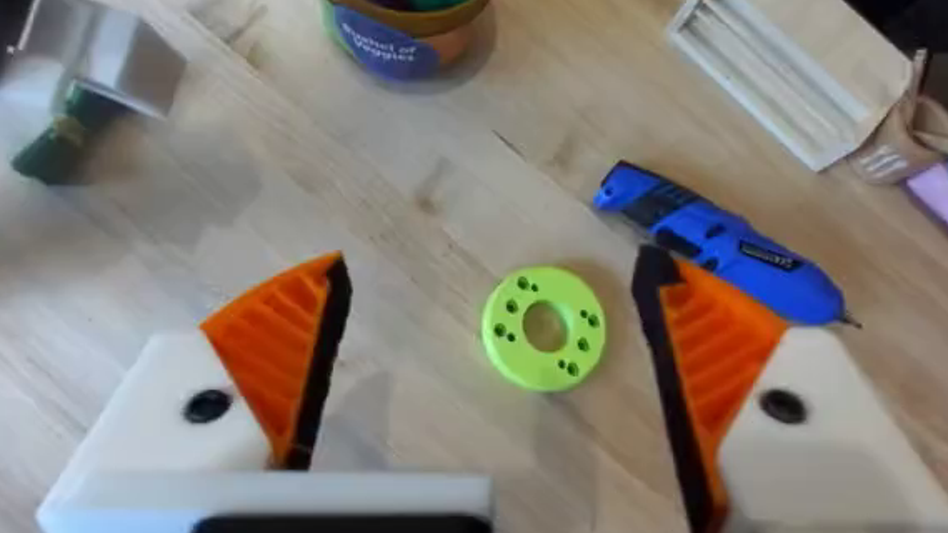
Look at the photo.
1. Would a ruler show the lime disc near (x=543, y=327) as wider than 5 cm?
yes
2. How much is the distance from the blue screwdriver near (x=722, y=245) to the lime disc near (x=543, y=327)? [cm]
14.6 cm
